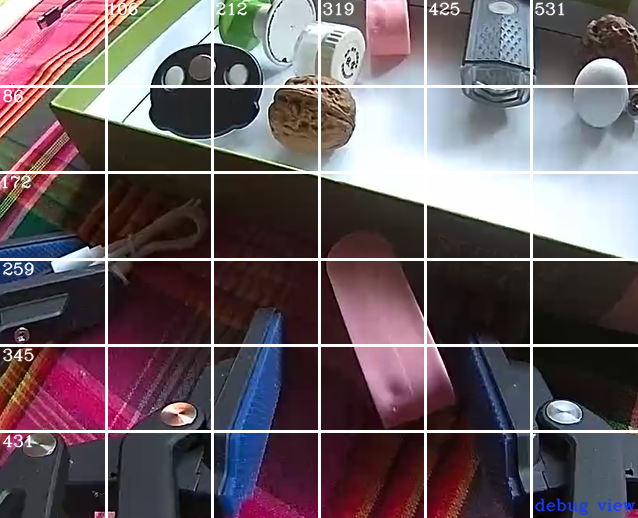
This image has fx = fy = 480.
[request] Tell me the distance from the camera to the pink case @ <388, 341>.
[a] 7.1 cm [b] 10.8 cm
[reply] b
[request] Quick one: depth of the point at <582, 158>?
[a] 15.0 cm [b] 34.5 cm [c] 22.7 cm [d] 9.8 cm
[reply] a
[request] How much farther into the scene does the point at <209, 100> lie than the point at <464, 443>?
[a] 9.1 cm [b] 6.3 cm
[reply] b
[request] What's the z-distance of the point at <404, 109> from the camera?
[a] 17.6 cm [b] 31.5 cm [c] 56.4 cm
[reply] a
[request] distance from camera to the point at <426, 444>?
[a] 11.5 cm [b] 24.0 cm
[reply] a
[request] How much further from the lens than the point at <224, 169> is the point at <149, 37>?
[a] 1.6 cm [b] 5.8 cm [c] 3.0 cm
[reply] b
